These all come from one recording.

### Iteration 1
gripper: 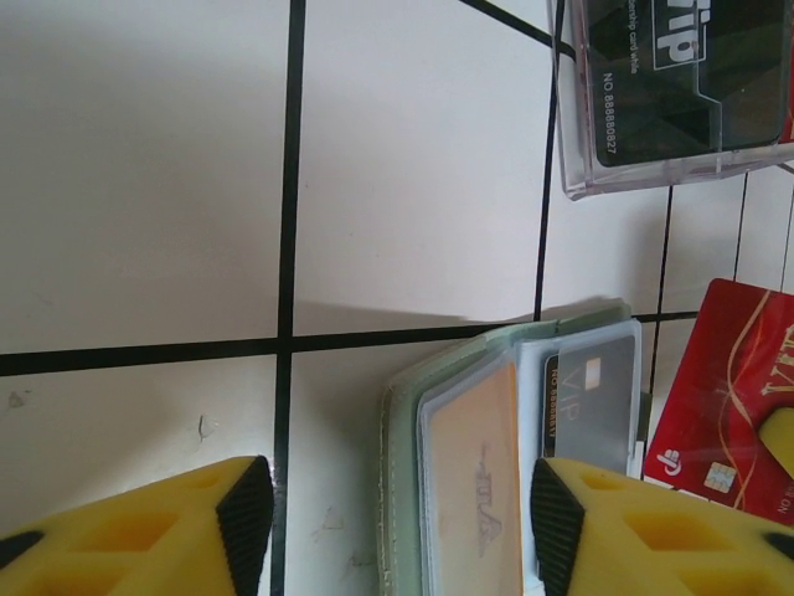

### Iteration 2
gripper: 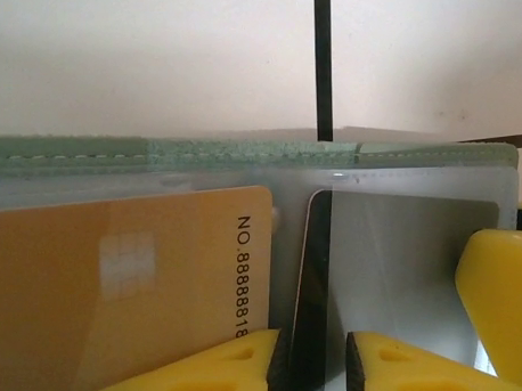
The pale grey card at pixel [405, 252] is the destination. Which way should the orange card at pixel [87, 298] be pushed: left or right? right
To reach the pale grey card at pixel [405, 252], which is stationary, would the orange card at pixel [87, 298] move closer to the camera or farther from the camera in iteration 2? farther
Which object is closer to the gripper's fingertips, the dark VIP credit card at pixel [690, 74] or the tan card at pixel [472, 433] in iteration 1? tan card
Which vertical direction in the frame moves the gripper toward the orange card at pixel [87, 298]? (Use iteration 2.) up
